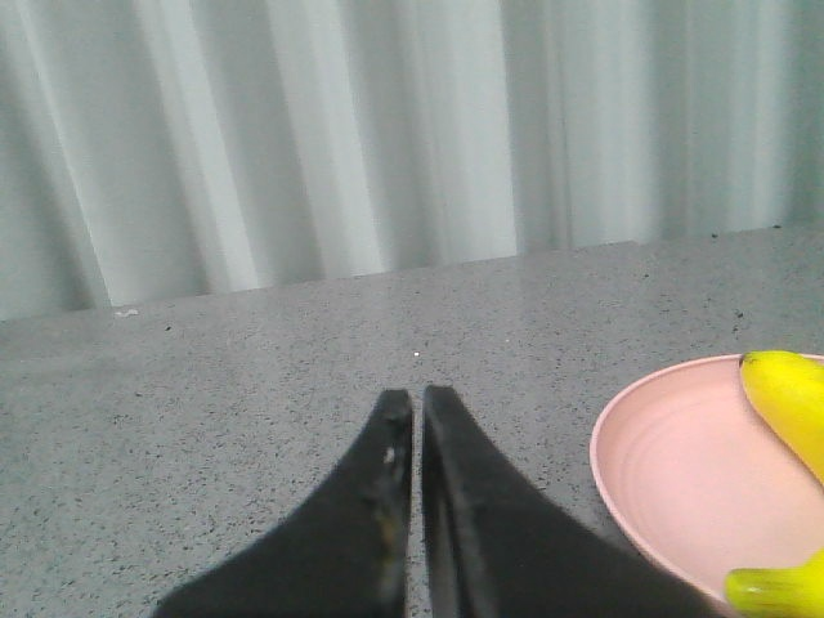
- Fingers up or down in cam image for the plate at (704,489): down
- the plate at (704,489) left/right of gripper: right
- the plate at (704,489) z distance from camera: 32.2 centimeters
